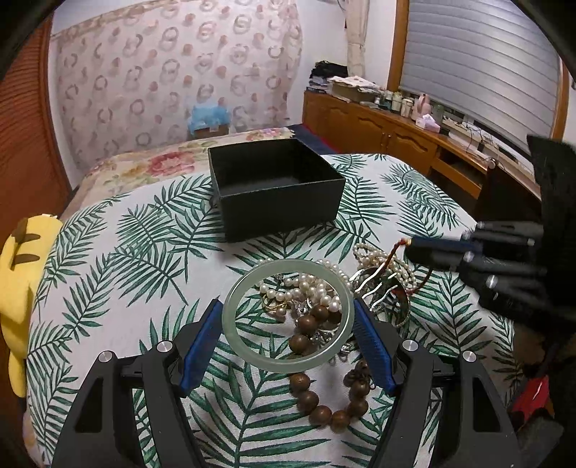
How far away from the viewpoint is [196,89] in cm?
147.3

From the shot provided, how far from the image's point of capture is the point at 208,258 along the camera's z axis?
0.203m

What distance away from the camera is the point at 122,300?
0.521ft

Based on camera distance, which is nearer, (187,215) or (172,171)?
(187,215)

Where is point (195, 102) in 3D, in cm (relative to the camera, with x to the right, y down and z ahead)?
(-82.3, -127.6, 155.6)

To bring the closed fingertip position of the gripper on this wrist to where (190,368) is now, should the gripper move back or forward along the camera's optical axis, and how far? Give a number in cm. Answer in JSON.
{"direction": "back", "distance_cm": 6.4}

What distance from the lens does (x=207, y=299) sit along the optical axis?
17.3 cm

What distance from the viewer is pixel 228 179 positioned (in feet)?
0.940

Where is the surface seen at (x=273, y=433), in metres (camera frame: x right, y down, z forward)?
(-0.009, 0.121, 0.104)

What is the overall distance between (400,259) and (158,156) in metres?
1.292

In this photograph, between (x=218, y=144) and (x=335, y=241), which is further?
(x=218, y=144)

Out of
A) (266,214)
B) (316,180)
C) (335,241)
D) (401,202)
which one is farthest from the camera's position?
(401,202)

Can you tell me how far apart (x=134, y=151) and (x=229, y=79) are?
1084mm

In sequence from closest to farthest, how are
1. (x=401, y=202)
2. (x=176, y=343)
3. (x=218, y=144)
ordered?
(x=176, y=343) < (x=401, y=202) < (x=218, y=144)

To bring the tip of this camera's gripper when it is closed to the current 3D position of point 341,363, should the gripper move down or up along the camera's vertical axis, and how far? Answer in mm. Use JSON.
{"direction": "down", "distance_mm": 52}

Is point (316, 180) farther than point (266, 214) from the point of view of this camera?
Yes

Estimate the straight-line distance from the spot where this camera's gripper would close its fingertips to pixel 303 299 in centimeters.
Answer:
3.6

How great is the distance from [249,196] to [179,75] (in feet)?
6.570

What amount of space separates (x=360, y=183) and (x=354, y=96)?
158.2 cm

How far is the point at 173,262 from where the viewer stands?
19.6cm

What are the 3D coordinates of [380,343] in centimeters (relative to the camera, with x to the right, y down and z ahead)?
(3.7, 3.9, 7.7)

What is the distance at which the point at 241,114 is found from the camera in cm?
180.9

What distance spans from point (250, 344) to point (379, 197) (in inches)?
10.55

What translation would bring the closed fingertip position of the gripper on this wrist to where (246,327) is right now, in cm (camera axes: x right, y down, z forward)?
(-3.1, 2.8, 2.8)

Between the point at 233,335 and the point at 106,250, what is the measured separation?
213 mm

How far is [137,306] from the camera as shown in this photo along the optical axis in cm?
15.7

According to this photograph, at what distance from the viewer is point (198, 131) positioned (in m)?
1.578
